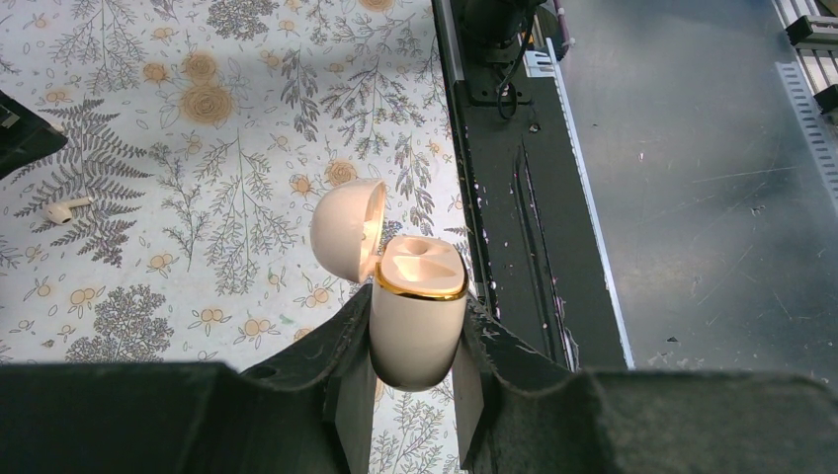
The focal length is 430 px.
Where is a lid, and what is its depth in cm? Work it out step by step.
Location: (347, 221)
Edges: (339, 276), (353, 181)
Span in pixels = √((353 - 339)² + (276 - 181)²) = 96 px
True span ≈ 2.2 cm
Depth = focal length × true span / span in pixels = 430 × 2.2 / 96 = 9.9 cm
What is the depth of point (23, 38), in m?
0.376
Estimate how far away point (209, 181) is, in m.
0.373
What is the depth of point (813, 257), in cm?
48.9
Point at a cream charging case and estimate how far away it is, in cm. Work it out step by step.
Location: (417, 271)
Edges: (349, 183), (448, 370)
Span in pixels = √((448 - 349)² + (370 - 183)²) = 212 px
True span ≈ 5.0 cm
Depth = focal length × true span / span in pixels = 430 × 5.0 / 212 = 10.1 cm
